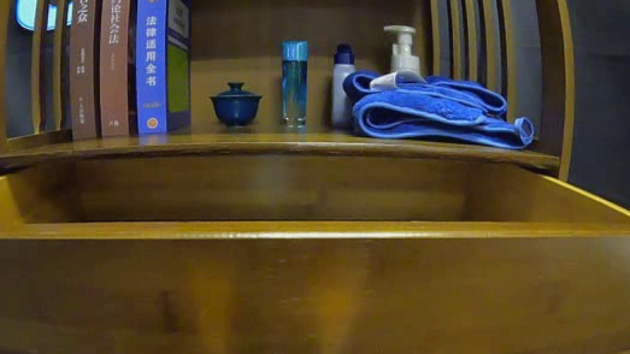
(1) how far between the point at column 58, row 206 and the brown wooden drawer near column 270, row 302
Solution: 28.4 centimeters.
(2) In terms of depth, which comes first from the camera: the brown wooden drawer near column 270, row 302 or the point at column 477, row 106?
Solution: The brown wooden drawer near column 270, row 302.
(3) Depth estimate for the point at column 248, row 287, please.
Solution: 14.0 centimeters.
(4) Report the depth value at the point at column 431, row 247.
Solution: 14.3 centimeters.
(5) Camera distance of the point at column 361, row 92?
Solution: 39.0 centimeters.
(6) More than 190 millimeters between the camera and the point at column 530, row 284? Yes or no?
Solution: No.
